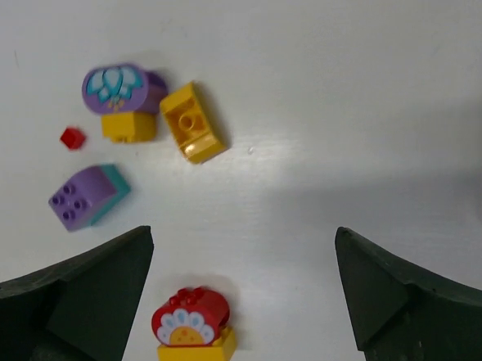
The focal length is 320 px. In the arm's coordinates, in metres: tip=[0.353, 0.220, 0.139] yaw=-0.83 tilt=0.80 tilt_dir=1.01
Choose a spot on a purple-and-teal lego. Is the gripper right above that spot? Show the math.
Purple-and-teal lego: at (96, 188)
Going straight down, the gripper lands at: (288, 201)
Offset right in the image ≈ -0.159 m
Offset up in the image ≈ 0.010 m
Image right, in the arm's axes = (cos(yaw), sin(yaw)) = (cos(-0.83), sin(-0.83)) = (0.675, -0.738)
Image up, in the arm's axes = (-sin(yaw), cos(yaw)) = (0.738, 0.675)
Move = offset right × image right + offset up × image up = -0.159 × (0.675, -0.738) + 0.010 × (0.738, 0.675) = (-0.100, 0.124) m
Target = tip + move = (0.353, 0.220) + (-0.100, 0.124) = (0.253, 0.344) m
Distance to move = √((-0.100)² + 0.124²) = 0.159 m
Lined up (within 0.02 m)? 0.159 ≥ 0.02, so no
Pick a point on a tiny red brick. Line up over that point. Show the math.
Tiny red brick: at (72, 137)
Going straight down, the gripper lands at: (288, 201)
Offset right in the image ≈ -0.201 m
Offset up in the image ≈ 0.055 m
Image right, in the arm's axes = (cos(yaw), sin(yaw)) = (cos(-0.83), sin(-0.83)) = (0.675, -0.738)
Image up, in the arm's axes = (-sin(yaw), cos(yaw)) = (0.738, 0.675)
Move = offset right × image right + offset up × image up = -0.201 × (0.675, -0.738) + 0.055 × (0.738, 0.675) = (-0.095, 0.185) m
Target = tip + move = (0.353, 0.220) + (-0.095, 0.185) = (0.258, 0.405) m
Distance to move = √((-0.095)² + 0.185²) = 0.208 m
Lined up to begin with (within 0.02 m)? 0.208 ≥ 0.02, so no
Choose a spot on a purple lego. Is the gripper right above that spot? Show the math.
Purple lego: at (119, 87)
Going straight down, the gripper lands at: (288, 201)
Offset right in the image ≈ -0.131 m
Offset up in the image ≈ 0.091 m
Image right, in the arm's axes = (cos(yaw), sin(yaw)) = (cos(-0.83), sin(-0.83)) = (0.675, -0.738)
Image up, in the arm's axes = (-sin(yaw), cos(yaw)) = (0.738, 0.675)
Move = offset right × image right + offset up × image up = -0.131 × (0.675, -0.738) + 0.091 × (0.738, 0.675) = (-0.021, 0.158) m
Target = tip + move = (0.353, 0.220) + (-0.021, 0.158) = (0.332, 0.378) m
Distance to move = √((-0.021)² + 0.158²) = 0.159 m
Lined up (within 0.02 m)? 0.159 ≥ 0.02, so no
